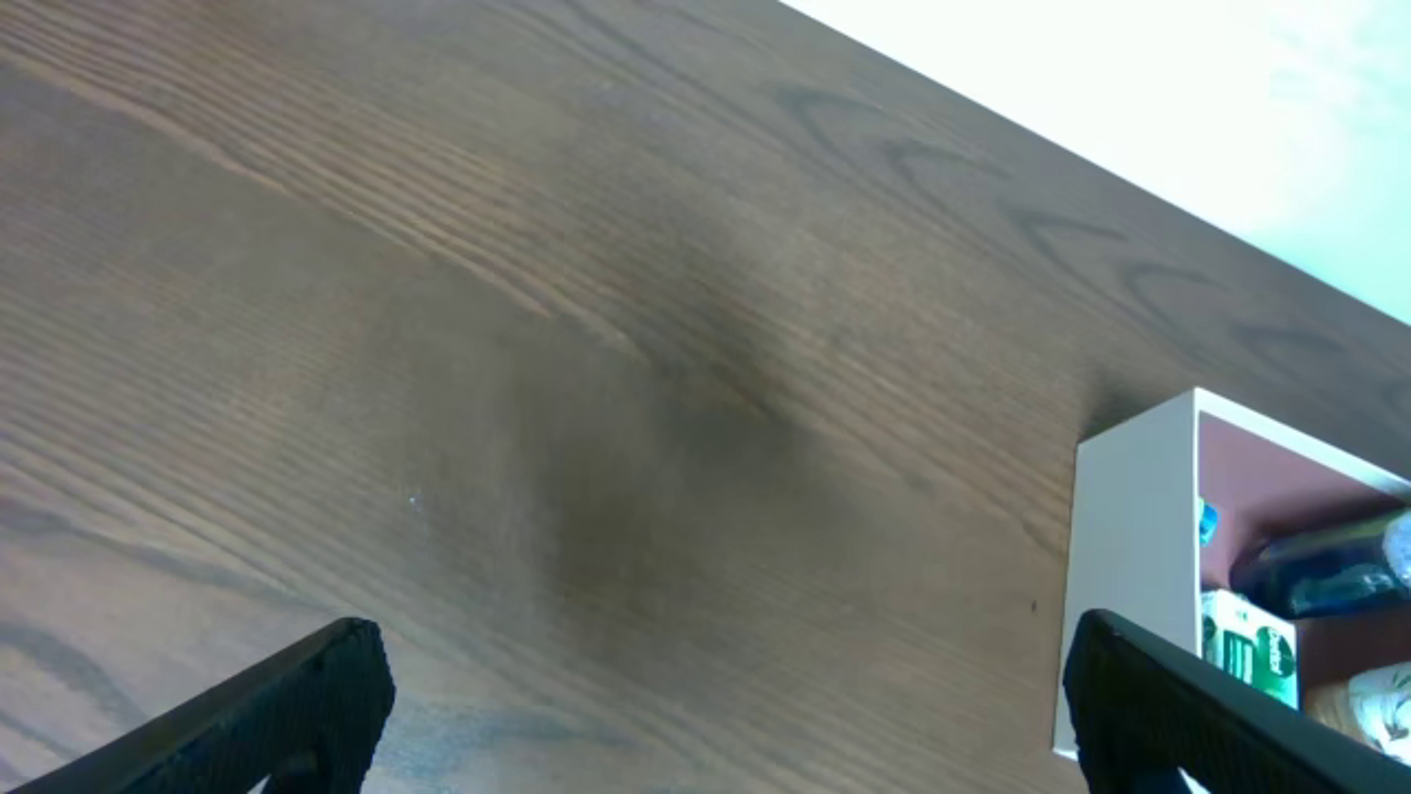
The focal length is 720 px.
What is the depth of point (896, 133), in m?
0.537
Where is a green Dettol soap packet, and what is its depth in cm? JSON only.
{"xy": [1246, 638], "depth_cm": 39.7}
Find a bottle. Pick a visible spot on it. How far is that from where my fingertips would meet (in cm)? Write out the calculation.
Where the fingertips would meet: at (704, 651), depth ≈ 9.5 cm
Bottle: at (1334, 572), depth ≈ 39.6 cm
Ahead = object depth - fingertip depth = 39.6 - 9.5 = 30.1 cm
Right of the fingertips ≈ 35.0 cm
Down from the fingertips ≈ 6.4 cm
Straight-line distance = sqrt(ahead^2 + right^2 + down^2) = sqrt(30.1^2 + 35.0^2 + 6.4^2) = 46.6 cm
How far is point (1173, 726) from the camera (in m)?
0.069
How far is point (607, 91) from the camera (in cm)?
48.1
